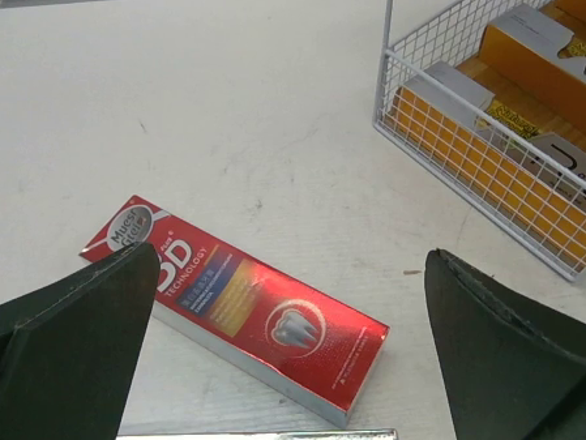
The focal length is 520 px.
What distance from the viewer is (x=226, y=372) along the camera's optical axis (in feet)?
1.069

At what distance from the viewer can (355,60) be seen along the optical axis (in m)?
0.476

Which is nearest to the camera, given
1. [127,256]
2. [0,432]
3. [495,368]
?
[0,432]

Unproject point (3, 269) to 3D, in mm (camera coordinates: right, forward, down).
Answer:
(-207, 372, 35)

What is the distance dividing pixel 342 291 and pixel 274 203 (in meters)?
0.089

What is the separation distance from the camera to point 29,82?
47.7 cm

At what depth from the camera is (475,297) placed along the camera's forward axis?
0.355ft

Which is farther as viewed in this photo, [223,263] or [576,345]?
[223,263]

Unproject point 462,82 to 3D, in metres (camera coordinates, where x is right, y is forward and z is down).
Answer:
(0.129, 0.382, -0.104)

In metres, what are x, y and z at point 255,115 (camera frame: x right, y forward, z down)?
(-0.032, 0.443, -0.091)

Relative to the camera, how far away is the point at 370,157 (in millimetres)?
414

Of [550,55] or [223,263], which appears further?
[550,55]

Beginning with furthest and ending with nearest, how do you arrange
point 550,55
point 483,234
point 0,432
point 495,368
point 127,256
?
point 550,55
point 483,234
point 127,256
point 495,368
point 0,432

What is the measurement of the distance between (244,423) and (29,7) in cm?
48.9

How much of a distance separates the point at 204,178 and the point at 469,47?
10.92 inches

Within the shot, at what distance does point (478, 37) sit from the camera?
484 millimetres

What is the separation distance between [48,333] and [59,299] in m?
0.012

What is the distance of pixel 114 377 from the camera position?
0.397 ft

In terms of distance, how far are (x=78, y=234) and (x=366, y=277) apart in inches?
8.42

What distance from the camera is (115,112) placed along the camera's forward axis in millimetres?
452

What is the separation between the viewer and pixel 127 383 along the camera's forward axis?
0.430ft

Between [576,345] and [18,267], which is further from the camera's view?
[18,267]

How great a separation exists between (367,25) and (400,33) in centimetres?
3.4
